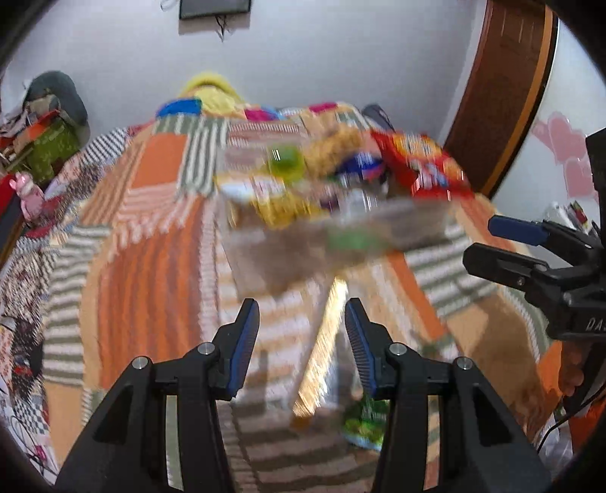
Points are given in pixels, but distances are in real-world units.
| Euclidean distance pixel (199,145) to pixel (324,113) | 38.0 centimetres |
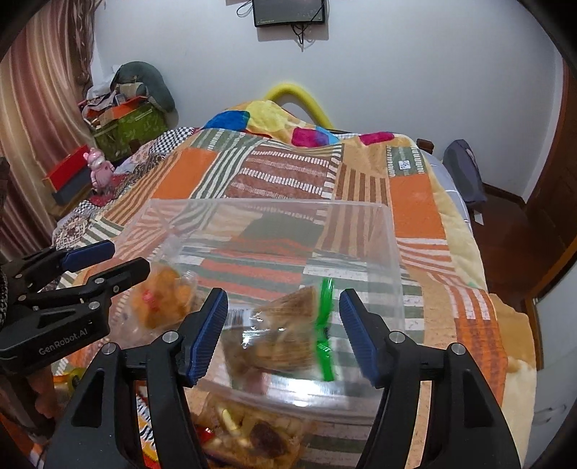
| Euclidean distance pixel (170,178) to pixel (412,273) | 53.7 centimetres |
